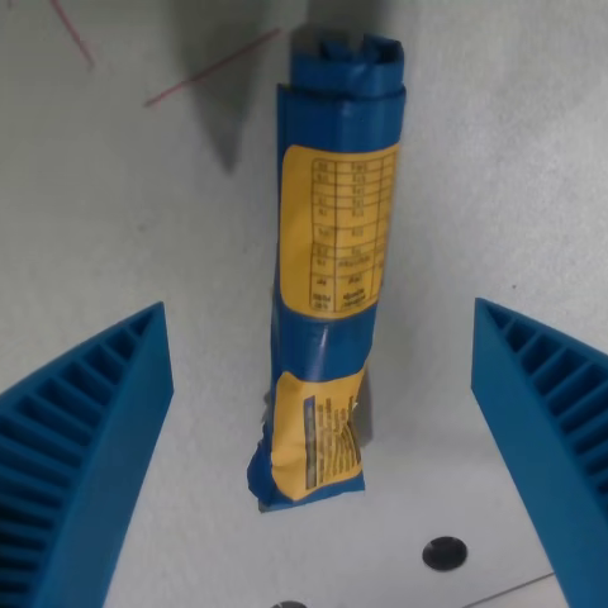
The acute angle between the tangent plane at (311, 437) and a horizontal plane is 10 deg.
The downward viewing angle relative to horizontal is 65 deg.
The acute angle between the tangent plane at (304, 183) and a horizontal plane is 41 deg.
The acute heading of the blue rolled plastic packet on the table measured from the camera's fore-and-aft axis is 4 deg.
